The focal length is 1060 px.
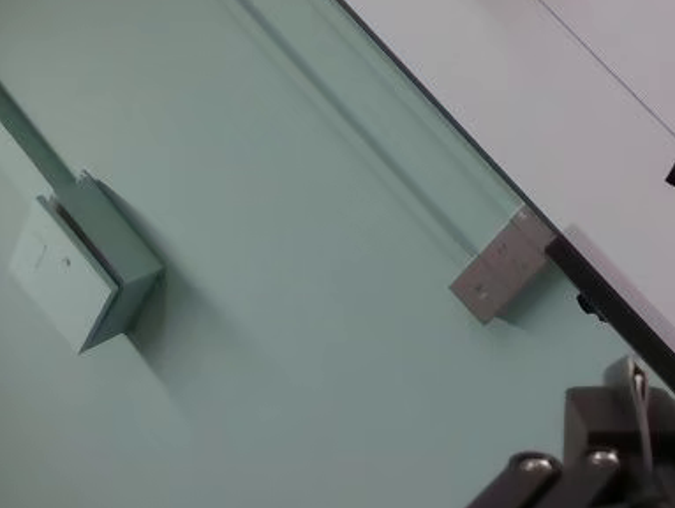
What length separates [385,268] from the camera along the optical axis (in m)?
1.74

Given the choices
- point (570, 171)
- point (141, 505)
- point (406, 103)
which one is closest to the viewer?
point (570, 171)

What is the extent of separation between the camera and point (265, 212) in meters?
1.85

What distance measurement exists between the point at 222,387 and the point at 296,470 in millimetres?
216

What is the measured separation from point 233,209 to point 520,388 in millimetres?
602

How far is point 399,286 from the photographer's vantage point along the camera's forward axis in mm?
1732

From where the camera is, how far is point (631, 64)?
0.40 meters

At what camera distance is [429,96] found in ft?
2.65

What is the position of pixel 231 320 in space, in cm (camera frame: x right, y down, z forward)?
(-19.7, 12.3, 199.0)

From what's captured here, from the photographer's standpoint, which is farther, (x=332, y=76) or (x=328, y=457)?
(x=328, y=457)

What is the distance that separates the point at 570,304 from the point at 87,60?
3.348 ft

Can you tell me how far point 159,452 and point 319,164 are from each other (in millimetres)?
828

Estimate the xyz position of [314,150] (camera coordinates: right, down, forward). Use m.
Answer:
(-0.038, -0.169, 1.749)

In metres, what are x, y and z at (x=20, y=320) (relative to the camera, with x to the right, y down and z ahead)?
(-0.715, 0.149, 2.431)

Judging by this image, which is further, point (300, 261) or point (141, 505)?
point (141, 505)

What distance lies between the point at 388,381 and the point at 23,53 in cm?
97.9

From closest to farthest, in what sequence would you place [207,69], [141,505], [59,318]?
[207,69], [59,318], [141,505]

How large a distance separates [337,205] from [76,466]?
1087 millimetres

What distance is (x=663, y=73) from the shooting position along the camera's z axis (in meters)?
0.38

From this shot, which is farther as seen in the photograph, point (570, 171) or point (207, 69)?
point (207, 69)

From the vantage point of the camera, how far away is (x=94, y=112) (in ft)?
6.69

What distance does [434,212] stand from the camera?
165.1 cm

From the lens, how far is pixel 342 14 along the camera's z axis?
1622 mm
